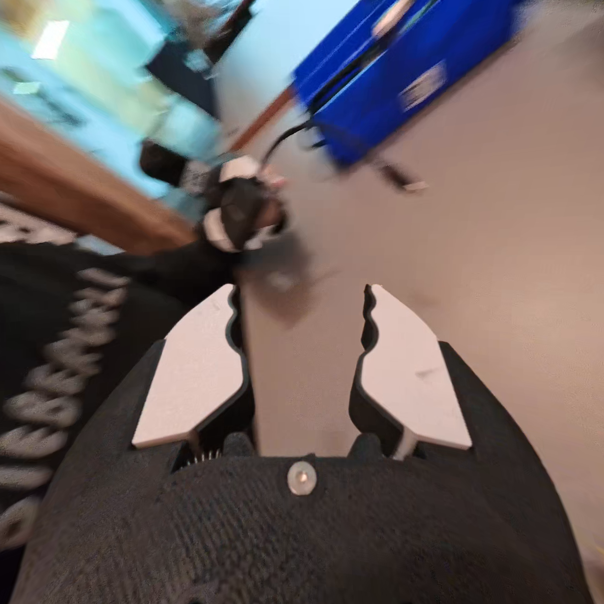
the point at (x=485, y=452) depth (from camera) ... 0.058 meters.
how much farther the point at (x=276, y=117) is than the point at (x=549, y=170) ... 0.453 meters.
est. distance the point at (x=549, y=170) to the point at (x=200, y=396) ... 0.350 meters.
